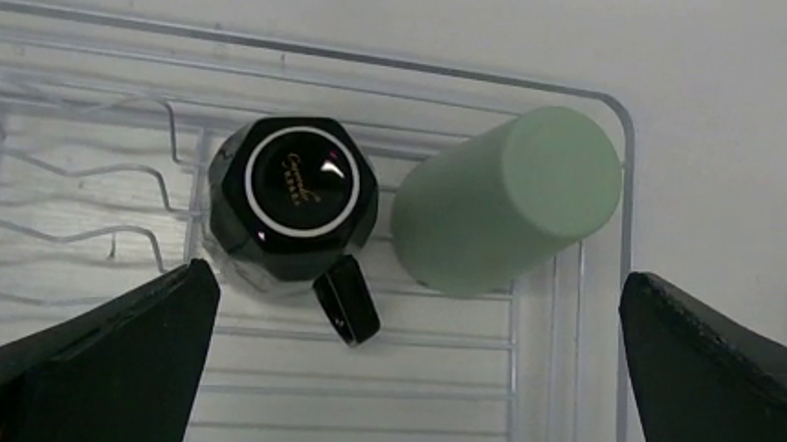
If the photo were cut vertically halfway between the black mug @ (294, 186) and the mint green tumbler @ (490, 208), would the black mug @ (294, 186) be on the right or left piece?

left

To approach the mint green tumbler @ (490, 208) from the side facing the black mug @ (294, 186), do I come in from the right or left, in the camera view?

left

